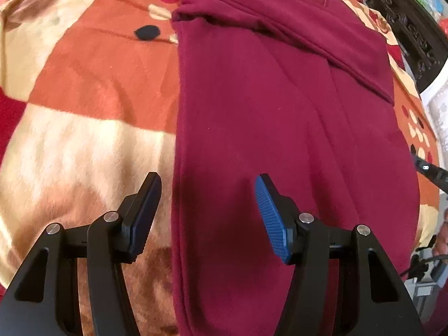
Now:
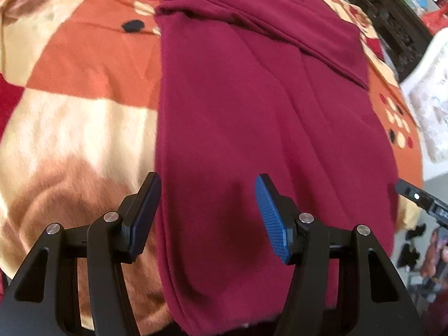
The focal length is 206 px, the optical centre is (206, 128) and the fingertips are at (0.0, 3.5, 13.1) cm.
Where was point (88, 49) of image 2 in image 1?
[96, 59]
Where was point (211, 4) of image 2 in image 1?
[234, 9]
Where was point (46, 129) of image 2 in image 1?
[50, 152]
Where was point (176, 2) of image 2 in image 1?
[196, 6]
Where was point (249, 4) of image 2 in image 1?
[275, 10]
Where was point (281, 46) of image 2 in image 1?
[308, 56]
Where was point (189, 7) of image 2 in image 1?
[209, 12]
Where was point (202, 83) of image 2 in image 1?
[225, 101]
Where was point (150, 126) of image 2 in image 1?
[167, 153]
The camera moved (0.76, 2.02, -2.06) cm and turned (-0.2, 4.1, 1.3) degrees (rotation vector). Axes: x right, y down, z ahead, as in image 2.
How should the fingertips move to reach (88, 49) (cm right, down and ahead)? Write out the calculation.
In image 1: (96, 59)
Lens distortion: too large to triangulate
Estimated depth ≈ 18.0 cm
Right of the camera ≈ -12.5 cm
Down from the camera ≈ -8.4 cm
From the fingertips = (right, down, depth) - fingertips = (-12.5, -8.4, 18.0) - (0.0, 3.5, 13.1) = (-12.5, -11.9, 4.9) cm
Between the fingers? no
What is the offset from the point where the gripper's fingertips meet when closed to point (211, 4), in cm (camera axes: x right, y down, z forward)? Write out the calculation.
In image 1: (234, 9)
Lens distortion: too large to triangulate
Estimated depth ≈ 23.0 cm
Right of the camera ≈ 0.6 cm
Down from the camera ≈ -15.8 cm
From the fingertips = (right, down, depth) - fingertips = (0.6, -15.8, 23.0) - (0.0, 3.5, 13.1) = (0.6, -19.3, 9.9) cm
Between the fingers? no
